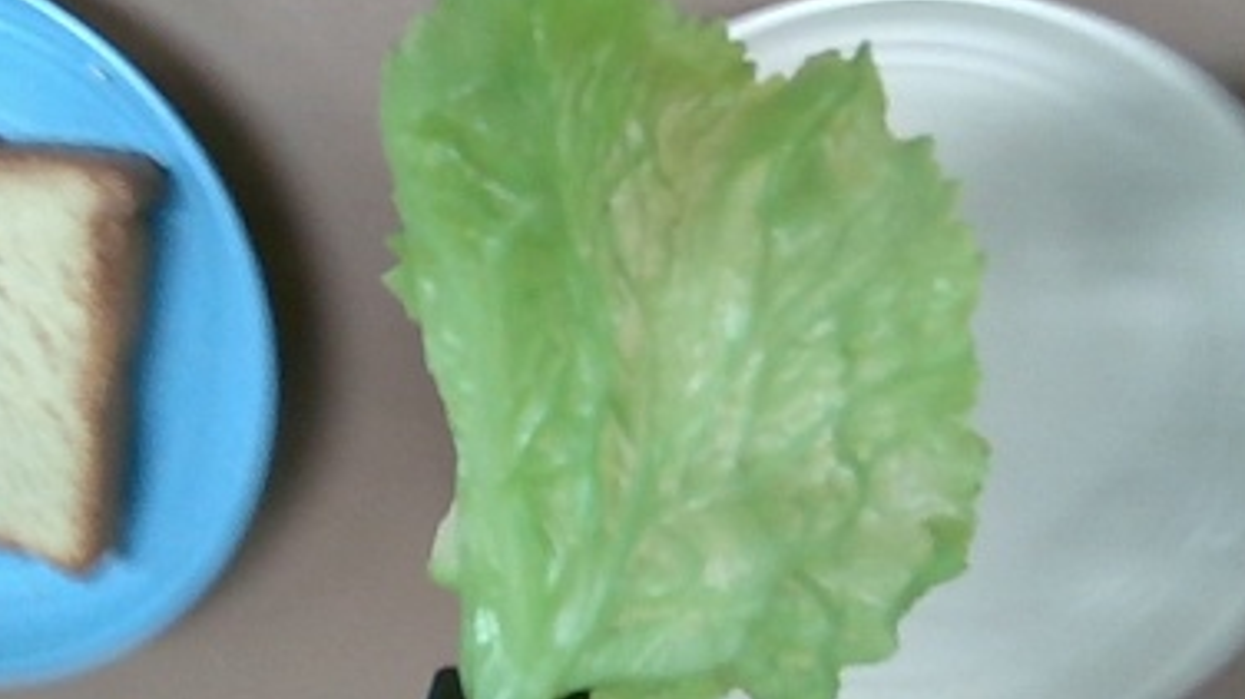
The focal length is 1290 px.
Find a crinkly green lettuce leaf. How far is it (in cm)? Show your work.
Location: (677, 359)
Opposite edges: (432, 371), (978, 289)
Size in pixels = √((978 − 432)² + (371 − 289)²) = 552 px
Real size ≈ 6.5 cm
Distance = focal length × real size ÷ size in pixels = 1290 × 6.5 ÷ 552 = 15.2 cm
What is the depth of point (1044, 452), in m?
0.322
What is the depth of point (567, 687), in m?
0.140
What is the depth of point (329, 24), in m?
0.320
